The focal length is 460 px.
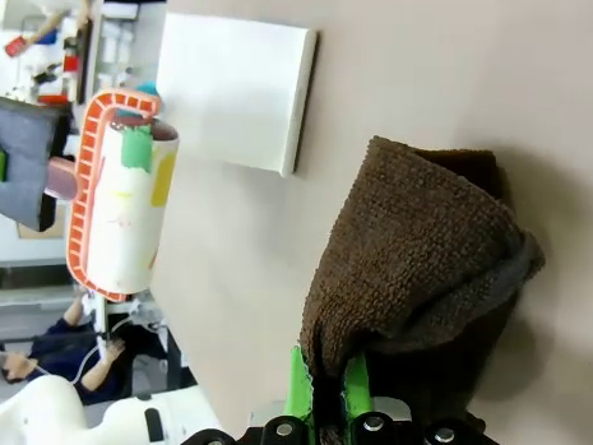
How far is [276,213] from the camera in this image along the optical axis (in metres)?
0.372

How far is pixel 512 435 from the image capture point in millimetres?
183

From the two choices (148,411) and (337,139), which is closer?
(337,139)

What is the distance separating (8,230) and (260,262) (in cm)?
556.3

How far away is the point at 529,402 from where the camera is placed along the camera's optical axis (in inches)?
6.91

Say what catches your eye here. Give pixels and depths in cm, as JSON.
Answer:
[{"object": "cloth", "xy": [415, 254], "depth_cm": 11.8}]

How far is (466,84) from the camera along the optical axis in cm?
20.6

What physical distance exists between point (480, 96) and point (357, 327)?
13.7 cm

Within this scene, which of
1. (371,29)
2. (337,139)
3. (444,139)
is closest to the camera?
(444,139)

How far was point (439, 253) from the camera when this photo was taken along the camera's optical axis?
0.117m

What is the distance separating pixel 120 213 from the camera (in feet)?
0.849

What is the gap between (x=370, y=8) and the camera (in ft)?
0.864

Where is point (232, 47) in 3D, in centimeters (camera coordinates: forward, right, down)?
(32.1, -4.7, -12.7)

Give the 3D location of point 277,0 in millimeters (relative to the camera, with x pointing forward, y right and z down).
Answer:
(362, -17, -187)

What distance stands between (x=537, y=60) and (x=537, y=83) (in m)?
0.010

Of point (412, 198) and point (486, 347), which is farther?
point (486, 347)

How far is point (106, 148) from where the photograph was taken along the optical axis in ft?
0.813

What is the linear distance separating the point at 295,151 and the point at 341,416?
0.786ft
